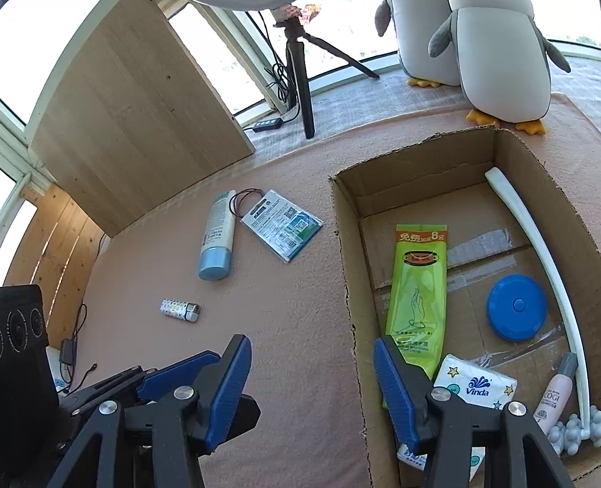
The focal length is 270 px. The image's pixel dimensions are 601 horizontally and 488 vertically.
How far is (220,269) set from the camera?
1.010 feet

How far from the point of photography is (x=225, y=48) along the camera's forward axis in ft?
1.370

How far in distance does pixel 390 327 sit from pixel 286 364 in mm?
104

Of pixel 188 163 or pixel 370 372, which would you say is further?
pixel 188 163

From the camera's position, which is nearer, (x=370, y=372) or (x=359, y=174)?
(x=370, y=372)

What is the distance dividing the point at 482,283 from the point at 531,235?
57mm

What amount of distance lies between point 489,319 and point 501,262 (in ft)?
0.174

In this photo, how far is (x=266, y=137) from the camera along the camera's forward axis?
462mm

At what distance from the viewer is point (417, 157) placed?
20.9 cm

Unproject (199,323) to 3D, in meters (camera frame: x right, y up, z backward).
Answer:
(-0.125, -0.096, -0.306)

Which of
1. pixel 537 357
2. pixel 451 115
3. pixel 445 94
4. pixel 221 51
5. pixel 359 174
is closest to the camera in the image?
pixel 537 357

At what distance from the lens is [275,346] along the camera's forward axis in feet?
0.790

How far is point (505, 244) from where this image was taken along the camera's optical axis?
17.8 cm

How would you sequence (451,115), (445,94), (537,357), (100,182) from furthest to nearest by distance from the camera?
(100,182), (445,94), (451,115), (537,357)

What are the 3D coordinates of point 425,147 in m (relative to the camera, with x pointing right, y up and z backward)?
(0.104, 0.084, -0.202)

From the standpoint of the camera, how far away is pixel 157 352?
31.9 centimetres

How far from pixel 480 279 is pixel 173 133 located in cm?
51.0

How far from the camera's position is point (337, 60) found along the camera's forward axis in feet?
1.478

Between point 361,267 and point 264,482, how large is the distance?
0.213 metres

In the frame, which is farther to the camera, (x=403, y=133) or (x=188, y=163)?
(x=188, y=163)

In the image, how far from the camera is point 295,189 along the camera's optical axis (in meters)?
0.345

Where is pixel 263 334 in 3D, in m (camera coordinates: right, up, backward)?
(-0.037, -0.088, -0.255)

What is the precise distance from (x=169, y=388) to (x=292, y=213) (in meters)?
0.226
